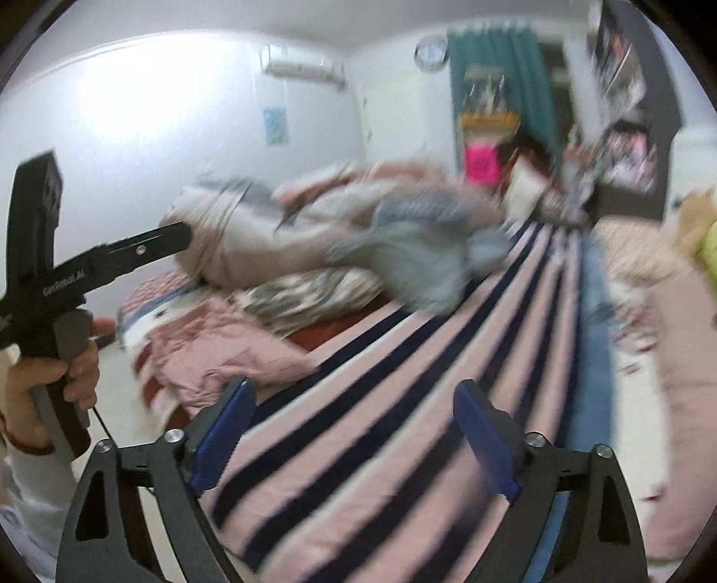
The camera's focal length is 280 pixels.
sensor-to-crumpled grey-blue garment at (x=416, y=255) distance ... 53.6 cm
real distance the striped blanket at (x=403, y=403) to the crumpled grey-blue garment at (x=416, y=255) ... 30.9 cm
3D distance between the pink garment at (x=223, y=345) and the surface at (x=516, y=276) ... 67.7 cm
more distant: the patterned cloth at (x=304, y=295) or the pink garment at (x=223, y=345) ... the patterned cloth
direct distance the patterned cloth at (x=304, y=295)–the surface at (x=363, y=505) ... 39.1 cm
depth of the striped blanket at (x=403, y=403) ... 33.3 cm
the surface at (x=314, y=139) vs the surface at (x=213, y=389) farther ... the surface at (x=314, y=139)
